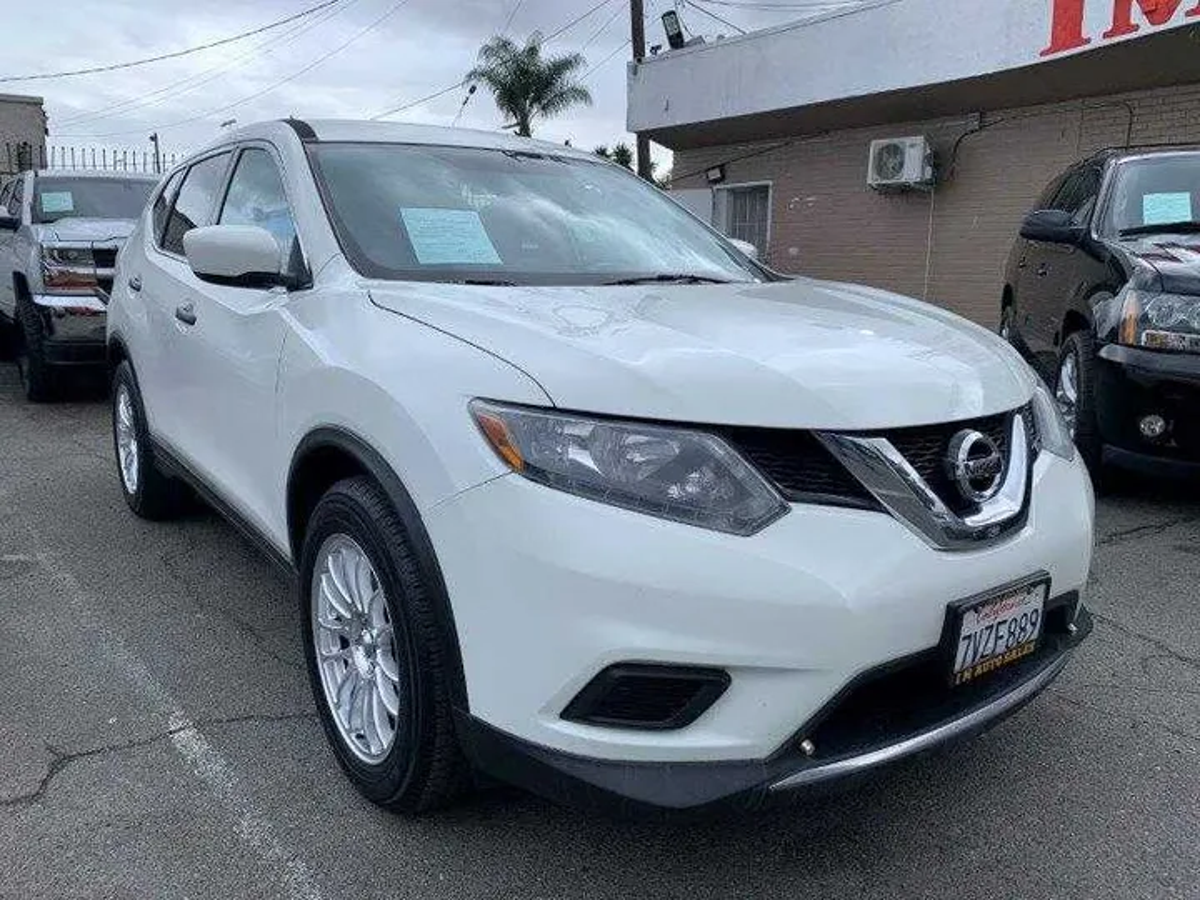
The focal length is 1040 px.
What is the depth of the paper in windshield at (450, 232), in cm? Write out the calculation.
Edges: (400, 208), (502, 262)
True span ≈ 32.8 cm
Span in pixels = sqrt((502 - 400)^2 + (262 - 208)^2) = 115 px
Depth = focal length * true span / span in pixels = 1040 * 32.8 / 115 = 296.6 cm
